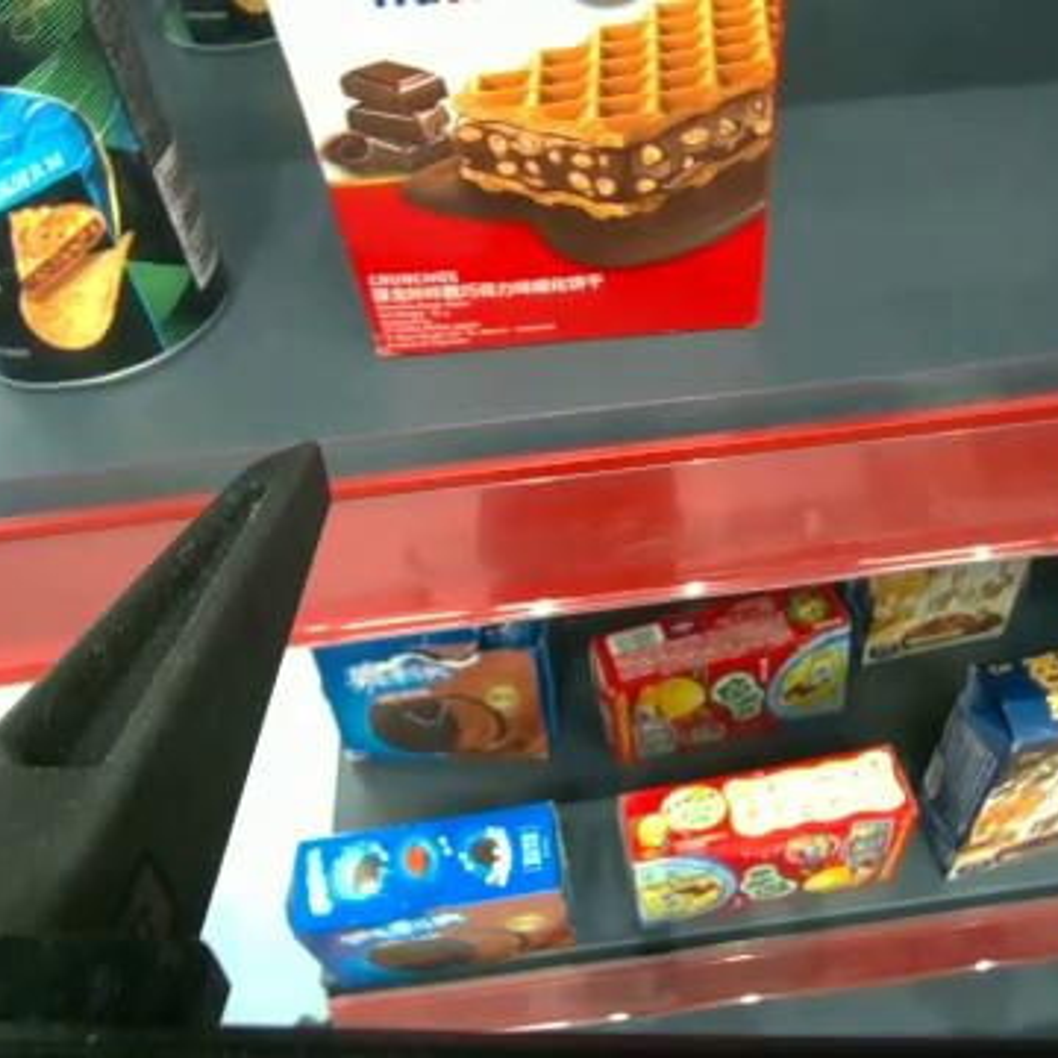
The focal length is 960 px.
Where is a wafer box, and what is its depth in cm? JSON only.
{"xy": [542, 130], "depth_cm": 19.1}
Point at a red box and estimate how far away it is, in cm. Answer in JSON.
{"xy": [756, 836], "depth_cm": 48.0}
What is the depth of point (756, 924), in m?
0.523
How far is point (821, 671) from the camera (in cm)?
57.8
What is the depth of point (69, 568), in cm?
21.1
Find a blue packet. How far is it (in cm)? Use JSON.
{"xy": [424, 897], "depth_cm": 45.8}
